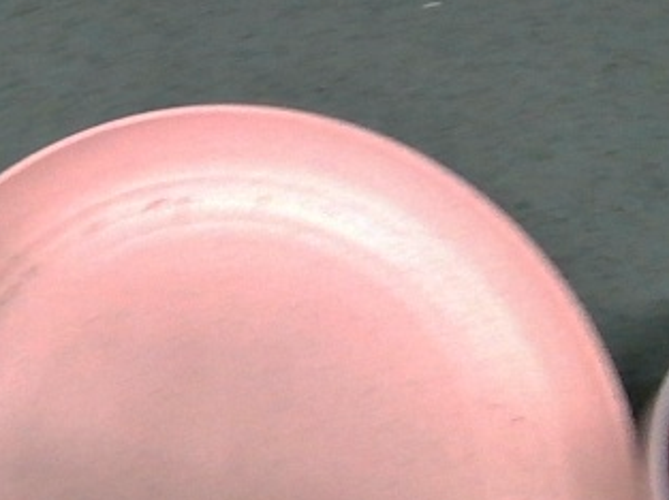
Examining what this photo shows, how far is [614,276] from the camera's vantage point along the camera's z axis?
0.32m

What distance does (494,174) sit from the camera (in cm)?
33.3

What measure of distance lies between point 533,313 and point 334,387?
0.07 meters

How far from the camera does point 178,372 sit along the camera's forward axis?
268 mm

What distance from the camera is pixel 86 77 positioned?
318 mm

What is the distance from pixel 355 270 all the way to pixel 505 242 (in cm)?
4.9

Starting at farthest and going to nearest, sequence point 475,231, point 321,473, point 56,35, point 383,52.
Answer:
point 383,52, point 56,35, point 475,231, point 321,473

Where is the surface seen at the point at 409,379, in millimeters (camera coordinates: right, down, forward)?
(23, 41, 280)

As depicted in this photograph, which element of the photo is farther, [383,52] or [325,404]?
[383,52]

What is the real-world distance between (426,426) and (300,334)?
0.159ft

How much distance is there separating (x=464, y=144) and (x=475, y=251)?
65 mm

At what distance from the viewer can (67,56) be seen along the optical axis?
32.1 cm

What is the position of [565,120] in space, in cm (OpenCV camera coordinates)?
(9.2, -5.2, 35.2)

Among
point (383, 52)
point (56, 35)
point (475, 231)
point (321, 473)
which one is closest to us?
point (321, 473)

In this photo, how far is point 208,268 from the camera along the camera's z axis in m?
0.28

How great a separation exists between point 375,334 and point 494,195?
3.14 inches

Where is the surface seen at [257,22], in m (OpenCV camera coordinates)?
(-0.031, -0.093, 0.344)

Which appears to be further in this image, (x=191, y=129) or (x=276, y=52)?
(x=276, y=52)

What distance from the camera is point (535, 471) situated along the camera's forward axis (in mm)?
269

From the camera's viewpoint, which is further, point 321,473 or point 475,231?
point 475,231

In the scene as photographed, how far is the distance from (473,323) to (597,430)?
0.05 metres

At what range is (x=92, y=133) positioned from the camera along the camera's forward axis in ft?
0.89

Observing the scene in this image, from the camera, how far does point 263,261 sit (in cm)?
28.7
